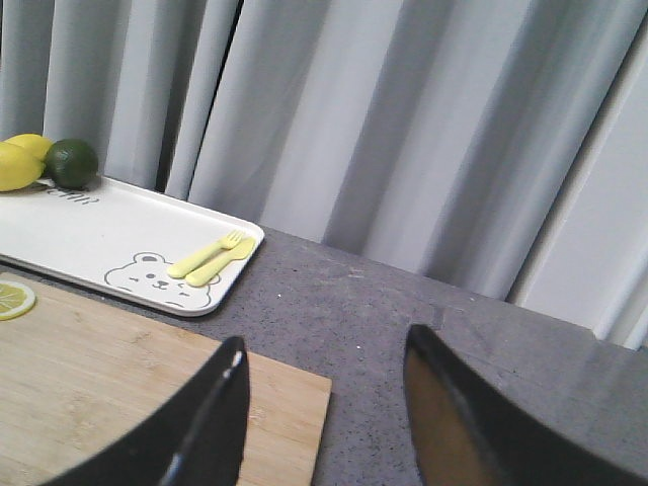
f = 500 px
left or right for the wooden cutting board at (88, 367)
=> left
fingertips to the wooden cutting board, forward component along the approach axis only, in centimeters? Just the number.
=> 23.1
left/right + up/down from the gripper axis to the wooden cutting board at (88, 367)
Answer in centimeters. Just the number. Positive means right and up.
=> -18.6, -16.6
